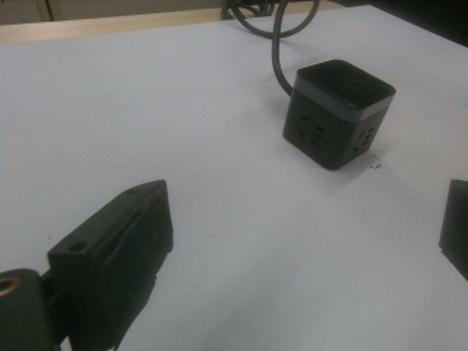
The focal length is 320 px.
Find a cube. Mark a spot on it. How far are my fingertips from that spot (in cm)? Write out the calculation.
Where the fingertips would meet: pixel (302, 196), depth ~ 11.4 cm
Cube: pixel (338, 113), depth ~ 21.3 cm
Ahead = object depth - fingertip depth = 21.3 - 11.4 = 9.9 cm
Right of the fingertips ~ 3.3 cm
Down from the fingertips ~ -4.9 cm
Total distance = sqrt(ahead**2 + right**2 + down**2) = sqrt(9.9**2 + 3.3**2 + (-4.9)**2) = 11.5 cm
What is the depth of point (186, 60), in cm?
32.9
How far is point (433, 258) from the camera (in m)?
0.201
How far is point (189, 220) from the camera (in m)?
0.188
